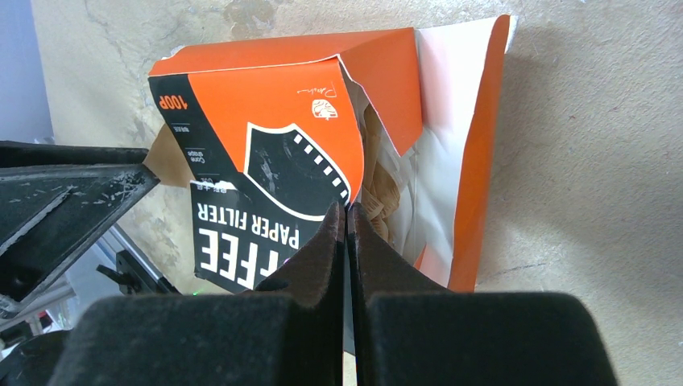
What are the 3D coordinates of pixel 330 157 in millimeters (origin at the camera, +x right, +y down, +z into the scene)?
(-7, -15, 131)

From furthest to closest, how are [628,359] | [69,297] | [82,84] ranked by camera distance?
[69,297] → [82,84] → [628,359]

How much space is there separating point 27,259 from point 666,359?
0.26 metres

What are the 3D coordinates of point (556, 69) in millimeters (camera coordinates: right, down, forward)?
(76, -47, 127)

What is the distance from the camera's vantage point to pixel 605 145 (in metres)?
0.12

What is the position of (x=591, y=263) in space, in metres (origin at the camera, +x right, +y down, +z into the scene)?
(0.093, 0.025, 0.132)

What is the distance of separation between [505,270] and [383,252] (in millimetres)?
90

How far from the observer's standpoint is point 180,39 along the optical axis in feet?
0.77

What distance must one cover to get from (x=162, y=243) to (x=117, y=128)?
113 mm

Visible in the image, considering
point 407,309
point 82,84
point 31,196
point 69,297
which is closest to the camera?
point 407,309

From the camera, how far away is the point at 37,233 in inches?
6.13

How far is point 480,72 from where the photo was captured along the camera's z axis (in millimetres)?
116

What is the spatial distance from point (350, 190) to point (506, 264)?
2.97 inches

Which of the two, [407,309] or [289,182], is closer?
[407,309]

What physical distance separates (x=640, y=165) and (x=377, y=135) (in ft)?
0.30

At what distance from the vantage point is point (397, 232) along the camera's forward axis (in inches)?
5.86

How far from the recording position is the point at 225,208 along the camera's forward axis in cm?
17.7

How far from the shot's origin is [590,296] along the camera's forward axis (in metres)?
0.13

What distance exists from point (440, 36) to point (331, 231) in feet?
0.27

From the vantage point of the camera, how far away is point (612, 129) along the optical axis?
0.12 metres

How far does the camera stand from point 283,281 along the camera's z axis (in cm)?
7.0

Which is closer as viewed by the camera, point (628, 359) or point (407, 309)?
point (407, 309)

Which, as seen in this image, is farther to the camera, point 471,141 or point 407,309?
point 471,141
